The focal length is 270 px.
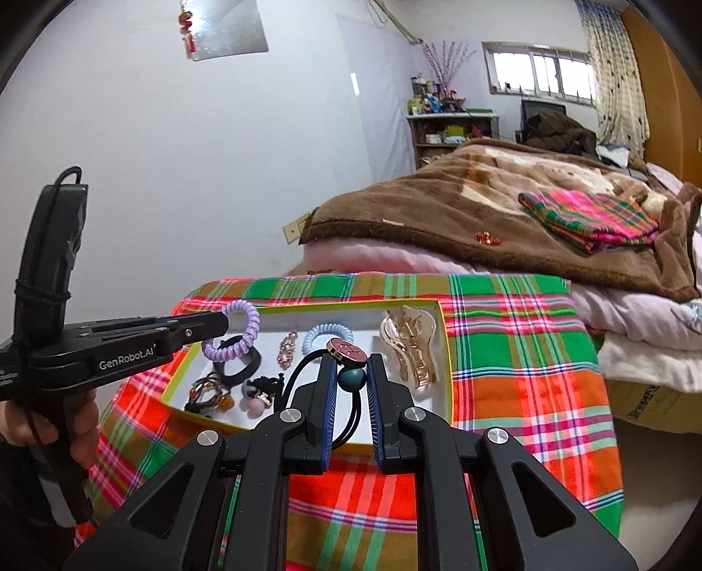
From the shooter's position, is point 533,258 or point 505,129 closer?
point 533,258

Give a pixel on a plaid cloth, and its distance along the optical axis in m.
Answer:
(518,352), 0.224 m

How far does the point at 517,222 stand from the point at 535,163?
1.849ft

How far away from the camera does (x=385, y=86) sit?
1559mm

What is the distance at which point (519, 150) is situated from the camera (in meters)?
1.211

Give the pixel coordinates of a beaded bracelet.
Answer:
(209, 395)

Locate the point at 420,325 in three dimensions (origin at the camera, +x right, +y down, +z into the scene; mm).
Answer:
(62, 26, 226)

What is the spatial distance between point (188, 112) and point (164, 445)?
1.032m

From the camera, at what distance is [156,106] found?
22.75 inches

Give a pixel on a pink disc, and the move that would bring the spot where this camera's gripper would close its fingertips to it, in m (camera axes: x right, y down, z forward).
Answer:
(347,349), offset (-0.002, -0.010, -0.001)

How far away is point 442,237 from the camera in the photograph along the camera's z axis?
0.442 metres

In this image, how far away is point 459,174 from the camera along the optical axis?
26.58 inches

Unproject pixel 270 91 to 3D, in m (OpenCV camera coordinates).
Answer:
(-0.354, -0.910, 0.919)

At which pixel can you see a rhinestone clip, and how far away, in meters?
[288,349], 0.288 meters

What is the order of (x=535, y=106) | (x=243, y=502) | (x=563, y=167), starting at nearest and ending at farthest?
(x=243, y=502)
(x=563, y=167)
(x=535, y=106)

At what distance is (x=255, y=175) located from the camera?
101.4 centimetres

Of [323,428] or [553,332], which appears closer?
[323,428]

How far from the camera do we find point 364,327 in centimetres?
29.5

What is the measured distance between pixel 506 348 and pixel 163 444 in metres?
0.373

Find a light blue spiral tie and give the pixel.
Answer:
[317, 331]

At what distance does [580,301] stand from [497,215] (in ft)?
0.905

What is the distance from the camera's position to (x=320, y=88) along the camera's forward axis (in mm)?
1126
